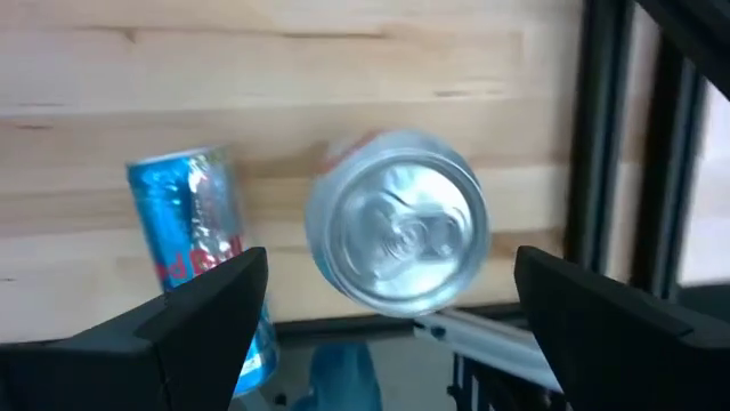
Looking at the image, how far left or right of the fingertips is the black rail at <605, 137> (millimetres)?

154 millimetres to the right

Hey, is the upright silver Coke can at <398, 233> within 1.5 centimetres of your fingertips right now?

nope

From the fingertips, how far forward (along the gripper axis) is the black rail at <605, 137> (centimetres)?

approx. 15.8 centimetres

